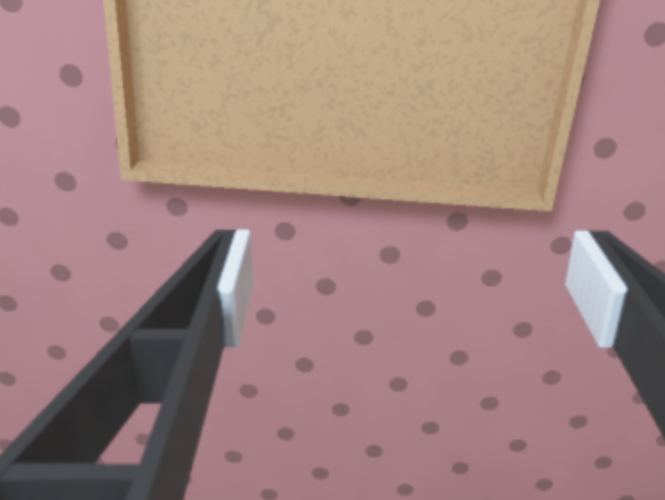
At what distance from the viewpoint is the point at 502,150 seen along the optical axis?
0.269 m

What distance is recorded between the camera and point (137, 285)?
32.1cm

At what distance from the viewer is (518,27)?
0.793ft

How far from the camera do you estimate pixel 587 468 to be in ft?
1.215

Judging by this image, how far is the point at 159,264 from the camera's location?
1.031ft

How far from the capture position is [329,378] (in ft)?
1.134

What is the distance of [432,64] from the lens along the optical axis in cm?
25.2

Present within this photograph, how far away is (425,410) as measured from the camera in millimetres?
354
